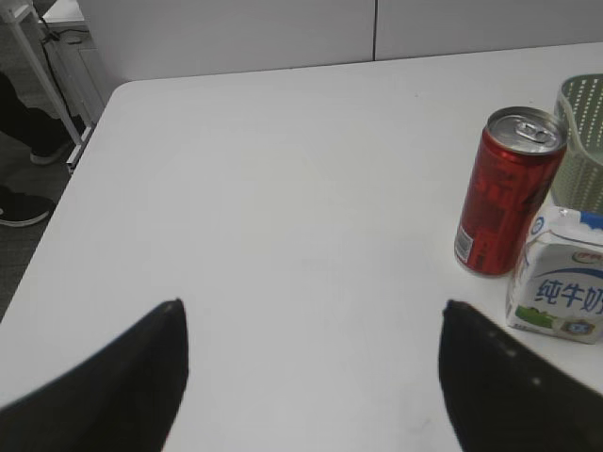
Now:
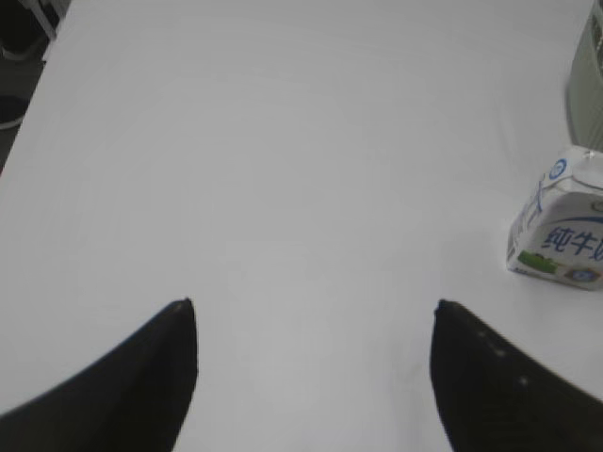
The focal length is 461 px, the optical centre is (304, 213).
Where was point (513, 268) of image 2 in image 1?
[512, 325]
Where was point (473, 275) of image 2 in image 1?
hidden
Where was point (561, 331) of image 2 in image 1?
hidden
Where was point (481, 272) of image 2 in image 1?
hidden
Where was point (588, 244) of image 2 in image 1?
[577, 295]
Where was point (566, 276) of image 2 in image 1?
[563, 329]
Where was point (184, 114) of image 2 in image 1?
[203, 196]
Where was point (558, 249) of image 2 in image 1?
[550, 301]
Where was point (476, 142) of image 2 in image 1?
hidden
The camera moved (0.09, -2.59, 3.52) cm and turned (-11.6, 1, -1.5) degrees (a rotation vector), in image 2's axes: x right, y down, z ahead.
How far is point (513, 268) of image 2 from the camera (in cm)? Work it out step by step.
Match in image 1: (512, 325)
Lens distortion: small
Without the rotation = (512, 325) rotated by (11.6, -1, 1.5) degrees = (495, 234)
Shift in y = 234 - 268 = -34 px
Pixels from centre = 234 - 213 = 21 px
Depth = (focal length · move down - pixels from centre · move ahead) / shift = (461 · (-2.59) - 21 · 3.52) / (-34) = (-1193.99 - 73.92) / (-34) = -1267.91 / (-34) = 37.3 cm
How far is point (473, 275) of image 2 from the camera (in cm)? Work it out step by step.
Match in image 1: hidden, so can't triangulate
Estimated depth ≈ 36.9 cm
